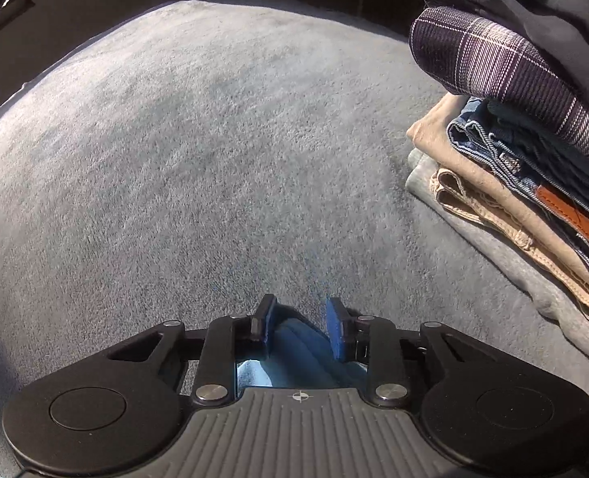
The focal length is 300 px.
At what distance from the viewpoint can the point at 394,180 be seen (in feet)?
0.70

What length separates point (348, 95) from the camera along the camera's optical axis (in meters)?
0.27

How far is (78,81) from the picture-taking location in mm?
300

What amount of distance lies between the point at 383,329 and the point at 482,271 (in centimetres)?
12.8

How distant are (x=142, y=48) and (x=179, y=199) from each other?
0.31 metres

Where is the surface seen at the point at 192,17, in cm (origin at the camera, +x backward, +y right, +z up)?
(-38.8, -17.5, 37.0)

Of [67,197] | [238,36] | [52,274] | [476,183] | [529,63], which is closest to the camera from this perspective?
[529,63]

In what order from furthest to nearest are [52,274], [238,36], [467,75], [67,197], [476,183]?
[238,36], [67,197], [52,274], [476,183], [467,75]

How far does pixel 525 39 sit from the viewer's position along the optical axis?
0.268 feet

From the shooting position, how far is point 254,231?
0.620 ft

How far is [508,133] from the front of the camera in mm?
123

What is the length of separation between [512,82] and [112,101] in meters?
0.35

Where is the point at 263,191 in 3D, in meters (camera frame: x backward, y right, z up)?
(-0.205, -0.021, 0.032)

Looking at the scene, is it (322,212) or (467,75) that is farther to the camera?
(322,212)

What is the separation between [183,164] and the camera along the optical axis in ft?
0.71

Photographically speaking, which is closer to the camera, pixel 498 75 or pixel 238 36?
pixel 498 75

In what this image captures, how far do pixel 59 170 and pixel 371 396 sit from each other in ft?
0.99

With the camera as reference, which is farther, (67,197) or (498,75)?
(67,197)

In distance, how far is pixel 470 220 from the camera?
6.88 inches

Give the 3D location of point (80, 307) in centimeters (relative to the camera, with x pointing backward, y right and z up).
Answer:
(-15.9, -14.0, -4.5)

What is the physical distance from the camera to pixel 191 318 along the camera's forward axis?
160 millimetres

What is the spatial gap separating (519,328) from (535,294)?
0.084ft

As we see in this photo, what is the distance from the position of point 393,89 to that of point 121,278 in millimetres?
298
